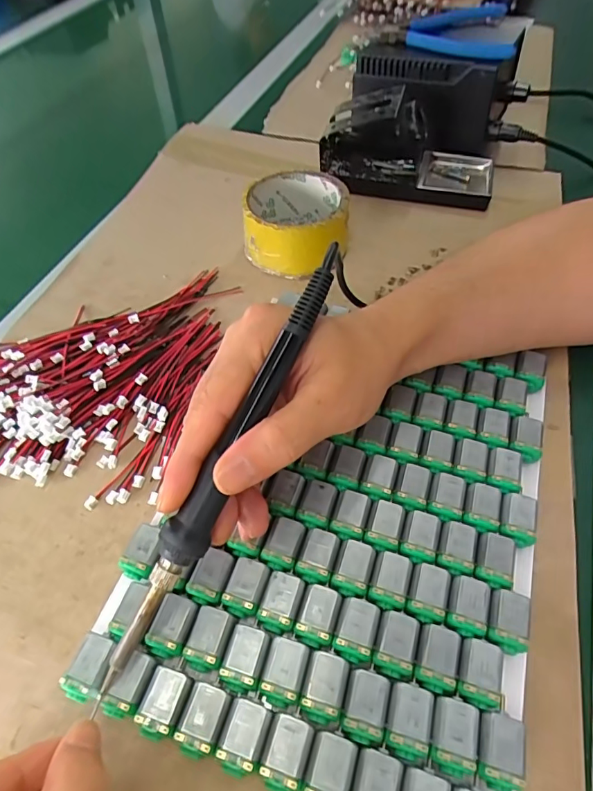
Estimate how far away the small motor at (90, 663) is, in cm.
22.5
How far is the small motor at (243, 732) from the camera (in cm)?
20.9
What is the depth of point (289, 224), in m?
0.372
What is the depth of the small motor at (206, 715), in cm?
21.2
